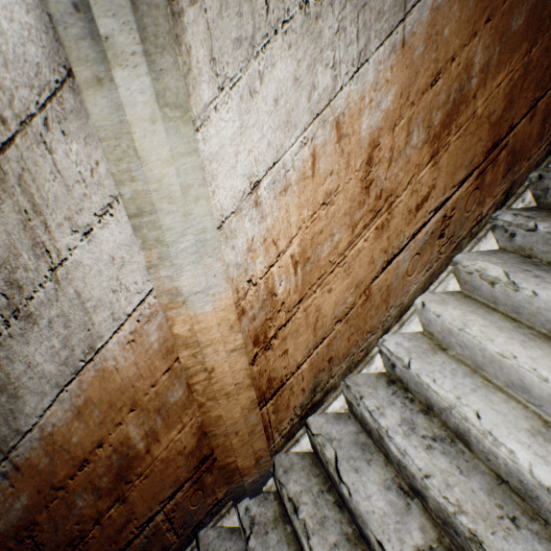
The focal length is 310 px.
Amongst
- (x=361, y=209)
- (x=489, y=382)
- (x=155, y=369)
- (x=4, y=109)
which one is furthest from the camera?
(x=489, y=382)

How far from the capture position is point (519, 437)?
3.91 ft

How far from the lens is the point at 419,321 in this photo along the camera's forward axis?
1.74 meters

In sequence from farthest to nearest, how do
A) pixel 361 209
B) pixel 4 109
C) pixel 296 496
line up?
pixel 296 496, pixel 361 209, pixel 4 109

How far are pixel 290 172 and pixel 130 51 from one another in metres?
0.59

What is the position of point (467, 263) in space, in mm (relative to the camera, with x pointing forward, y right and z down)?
(1650, 1027, -68)

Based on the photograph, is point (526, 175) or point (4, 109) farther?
point (526, 175)

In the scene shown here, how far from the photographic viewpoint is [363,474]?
4.86 feet

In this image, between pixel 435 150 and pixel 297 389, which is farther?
pixel 297 389

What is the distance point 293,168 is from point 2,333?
1.10 metres

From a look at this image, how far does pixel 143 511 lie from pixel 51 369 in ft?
3.18

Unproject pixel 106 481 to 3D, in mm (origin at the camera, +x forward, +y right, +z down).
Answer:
(1374, -745, 900)

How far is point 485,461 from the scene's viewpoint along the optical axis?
4.18ft

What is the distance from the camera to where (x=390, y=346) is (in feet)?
5.55

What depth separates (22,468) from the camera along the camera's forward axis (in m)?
1.18

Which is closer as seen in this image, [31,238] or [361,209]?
[31,238]

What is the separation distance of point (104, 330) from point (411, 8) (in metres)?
1.57

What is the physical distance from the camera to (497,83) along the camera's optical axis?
1338mm

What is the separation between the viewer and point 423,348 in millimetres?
1627

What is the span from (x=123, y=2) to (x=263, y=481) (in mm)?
2133

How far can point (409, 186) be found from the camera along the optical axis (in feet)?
4.52

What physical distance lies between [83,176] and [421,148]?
51.0 inches

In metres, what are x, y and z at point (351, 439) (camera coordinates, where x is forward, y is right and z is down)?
(1.63, 0.40, 0.85)
